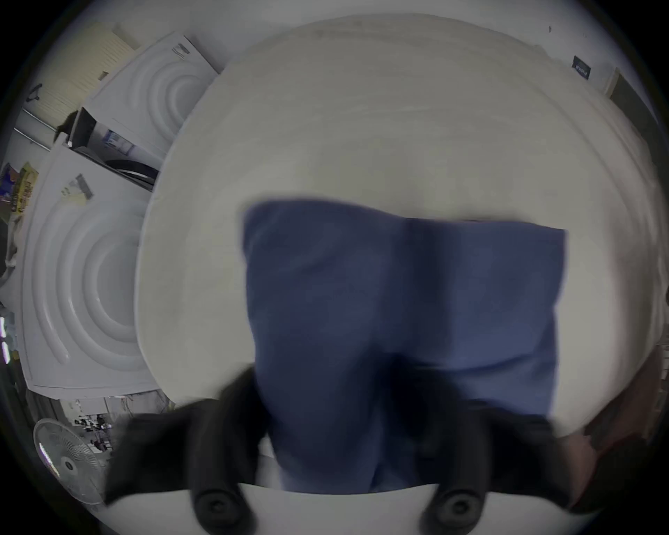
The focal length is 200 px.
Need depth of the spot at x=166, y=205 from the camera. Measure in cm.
It's 24.8 cm away.
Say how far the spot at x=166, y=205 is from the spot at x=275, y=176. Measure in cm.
It comes to 23.7 cm.
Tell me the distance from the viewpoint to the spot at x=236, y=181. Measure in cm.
Estimated at 19.8 cm.
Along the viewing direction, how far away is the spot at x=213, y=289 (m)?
0.184 m from the camera.
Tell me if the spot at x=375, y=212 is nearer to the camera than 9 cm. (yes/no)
No
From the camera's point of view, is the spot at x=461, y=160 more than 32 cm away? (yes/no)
No
